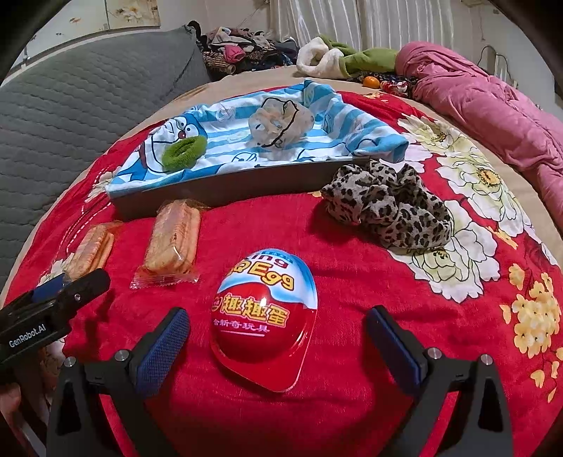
the spot at pixel column 316, row 83–the leopard scrunchie seen at column 386, row 207 distance: 11.0 in
the red toy egg seen at column 265, row 316–the spot at pixel column 292, row 300 distance: 0.6 in
the spot at pixel column 234, row 421–the spot at pixel column 206, row 241 distance: 5.2 in
the spot at pixel column 267, row 118–the spot at pixel column 138, row 333 distance: 11.0 in
greater camera distance (the spot at pixel column 234, row 421, the leopard scrunchie seen at column 386, row 207): The leopard scrunchie seen at column 386, row 207
